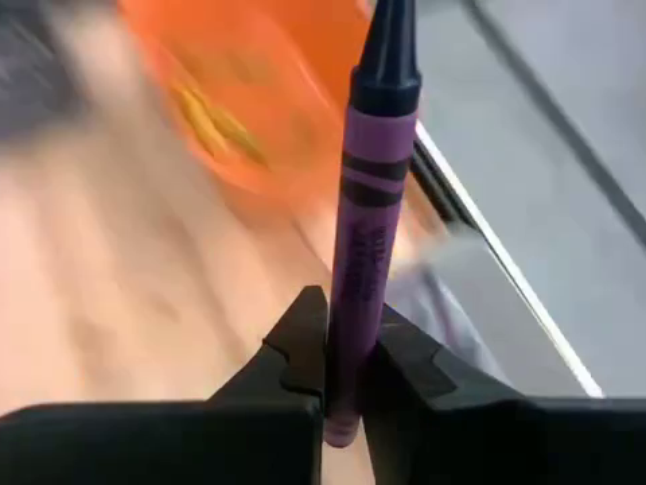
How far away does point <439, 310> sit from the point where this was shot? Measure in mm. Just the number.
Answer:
408
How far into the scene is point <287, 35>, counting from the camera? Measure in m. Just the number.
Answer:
0.50
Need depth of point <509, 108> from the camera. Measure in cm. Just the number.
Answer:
165
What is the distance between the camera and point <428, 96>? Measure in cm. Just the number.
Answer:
163
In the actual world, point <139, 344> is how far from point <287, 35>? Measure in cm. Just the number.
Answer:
37
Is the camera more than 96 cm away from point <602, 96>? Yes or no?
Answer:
yes
